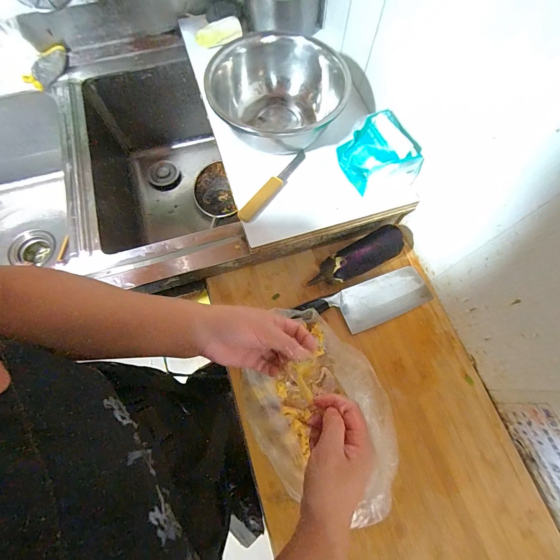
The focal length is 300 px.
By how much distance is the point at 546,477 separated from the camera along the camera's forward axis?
1.411 feet

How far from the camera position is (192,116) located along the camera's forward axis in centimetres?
85.4

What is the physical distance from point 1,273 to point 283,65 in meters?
0.541

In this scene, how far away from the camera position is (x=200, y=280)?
0.555 metres

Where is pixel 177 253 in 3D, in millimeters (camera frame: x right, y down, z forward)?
(-174, -45, 512)

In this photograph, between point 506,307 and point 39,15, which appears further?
point 39,15

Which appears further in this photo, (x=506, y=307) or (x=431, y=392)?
(x=431, y=392)

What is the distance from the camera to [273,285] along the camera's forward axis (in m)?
0.553

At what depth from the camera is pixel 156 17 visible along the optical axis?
671mm

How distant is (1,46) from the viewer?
0.639 m

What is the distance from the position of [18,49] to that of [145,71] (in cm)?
25.8

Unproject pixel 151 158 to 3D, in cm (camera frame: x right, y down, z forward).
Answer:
(-36.9, -34.9, 86.4)

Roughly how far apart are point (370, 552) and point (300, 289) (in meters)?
0.386

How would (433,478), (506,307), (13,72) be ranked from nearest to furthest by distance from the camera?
1. (506,307)
2. (433,478)
3. (13,72)

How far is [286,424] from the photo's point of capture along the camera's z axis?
0.452 meters

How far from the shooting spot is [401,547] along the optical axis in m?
0.416

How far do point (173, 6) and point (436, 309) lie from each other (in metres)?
0.838

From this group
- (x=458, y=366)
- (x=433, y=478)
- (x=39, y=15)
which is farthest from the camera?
(x=39, y=15)

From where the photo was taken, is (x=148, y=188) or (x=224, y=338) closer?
(x=224, y=338)

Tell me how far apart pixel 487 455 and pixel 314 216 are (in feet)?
1.534

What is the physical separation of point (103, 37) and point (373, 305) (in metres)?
0.822

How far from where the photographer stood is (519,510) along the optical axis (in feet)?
1.401

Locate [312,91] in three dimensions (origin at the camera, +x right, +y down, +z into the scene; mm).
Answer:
(59, -341, 546)
